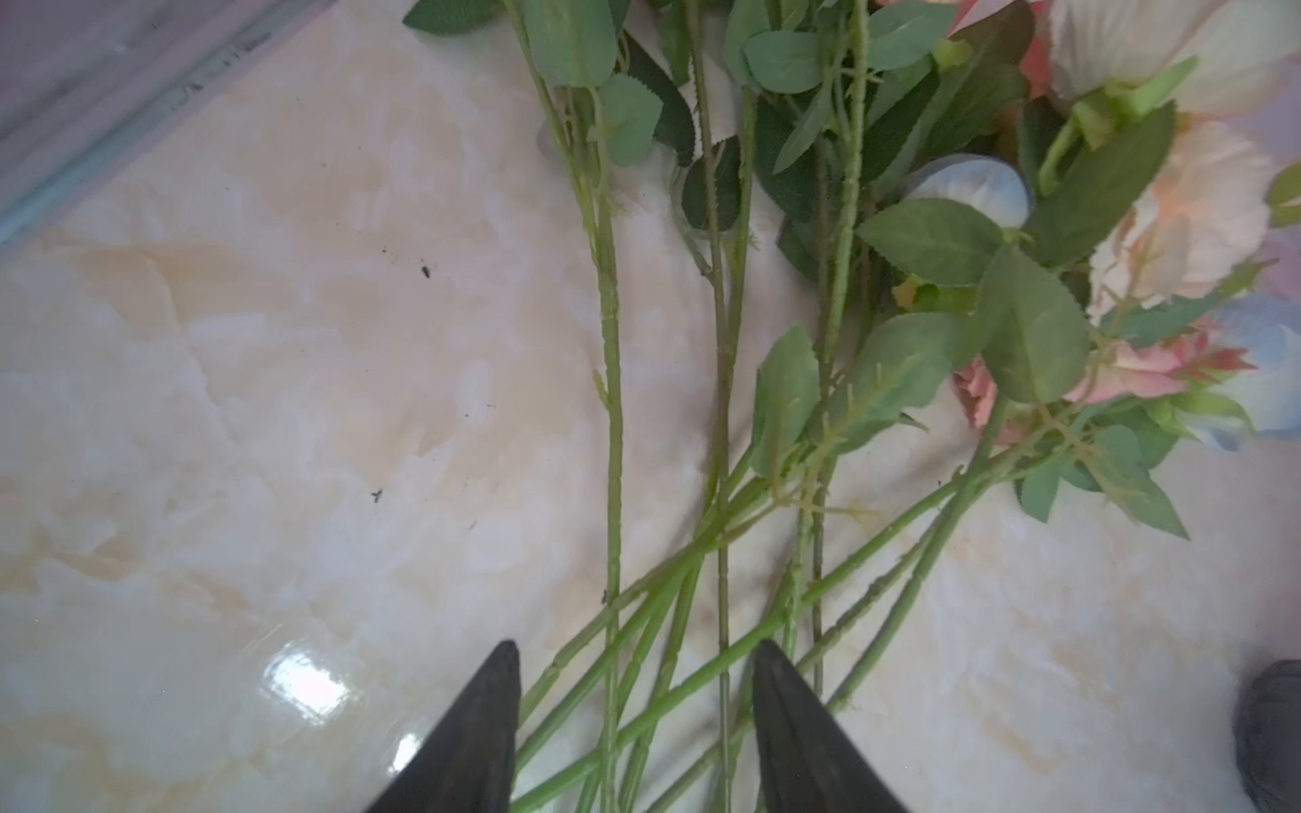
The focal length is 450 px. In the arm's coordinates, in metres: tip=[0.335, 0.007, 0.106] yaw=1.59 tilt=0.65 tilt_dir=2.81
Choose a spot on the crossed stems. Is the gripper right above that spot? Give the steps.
Crossed stems: pixel (718, 423)
Going straight down, the gripper lands at: (569, 574)
Offset right in the picture ≈ 0.064 m
Offset up in the picture ≈ 0.059 m
Picture right, in the arm's axes = (cos(yaw), sin(yaw)) = (cos(1.59), sin(1.59)) = (-0.019, 1.000)
Picture up, in the arm's axes = (-sin(yaw), cos(yaw)) = (-1.000, -0.019)
Move = offset right × picture right + offset up × picture up = 0.064 × (-0.019, 1.000) + 0.059 × (-1.000, -0.019) = (-0.060, 0.063) m
New position = tip + move = (0.335, 0.007) + (-0.060, 0.063) = (0.275, 0.070) m
Distance to move = √((-0.060)² + 0.063²) = 0.087 m
Lined up (within 0.02 m)? 0.087 ≥ 0.02, so no
